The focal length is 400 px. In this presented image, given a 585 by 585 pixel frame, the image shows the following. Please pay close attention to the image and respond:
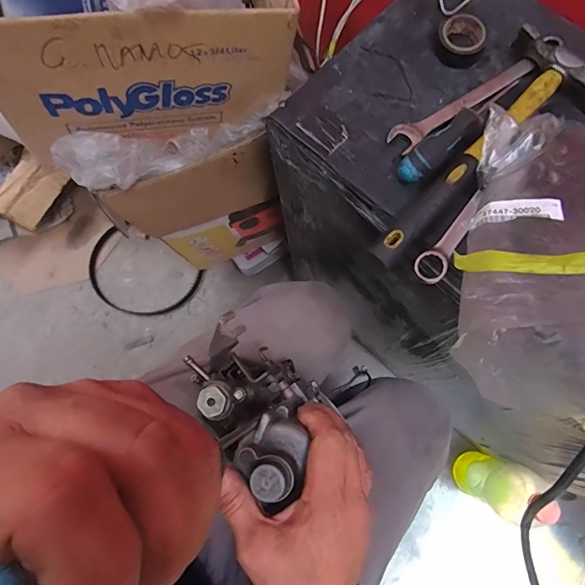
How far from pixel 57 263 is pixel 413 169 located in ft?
3.284

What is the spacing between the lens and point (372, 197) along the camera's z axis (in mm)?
385

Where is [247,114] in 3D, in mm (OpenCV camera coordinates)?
(-59, -235, 537)

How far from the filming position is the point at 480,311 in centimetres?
22.6

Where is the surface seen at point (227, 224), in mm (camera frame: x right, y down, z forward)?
(-119, -123, 739)

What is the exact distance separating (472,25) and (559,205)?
0.848ft

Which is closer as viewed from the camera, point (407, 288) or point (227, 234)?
point (407, 288)

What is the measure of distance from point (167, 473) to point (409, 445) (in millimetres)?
361

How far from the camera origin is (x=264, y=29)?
1.440ft

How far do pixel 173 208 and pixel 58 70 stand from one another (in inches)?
9.30

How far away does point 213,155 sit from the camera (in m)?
0.536

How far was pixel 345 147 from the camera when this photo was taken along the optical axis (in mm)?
396

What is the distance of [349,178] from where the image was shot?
0.389 m

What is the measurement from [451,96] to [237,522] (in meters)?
0.433

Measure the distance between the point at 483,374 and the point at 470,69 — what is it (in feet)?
1.079

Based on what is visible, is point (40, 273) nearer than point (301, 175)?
No

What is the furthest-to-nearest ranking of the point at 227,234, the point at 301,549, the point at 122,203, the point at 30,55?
the point at 227,234 > the point at 122,203 > the point at 30,55 > the point at 301,549

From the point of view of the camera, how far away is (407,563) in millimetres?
816

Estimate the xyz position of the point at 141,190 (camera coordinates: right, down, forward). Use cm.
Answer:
(-20.4, -13.7, 54.8)

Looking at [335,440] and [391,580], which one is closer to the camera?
[335,440]

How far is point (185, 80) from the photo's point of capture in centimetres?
46.7

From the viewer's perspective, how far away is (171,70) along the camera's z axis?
453 mm

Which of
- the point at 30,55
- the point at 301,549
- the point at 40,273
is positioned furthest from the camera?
the point at 40,273
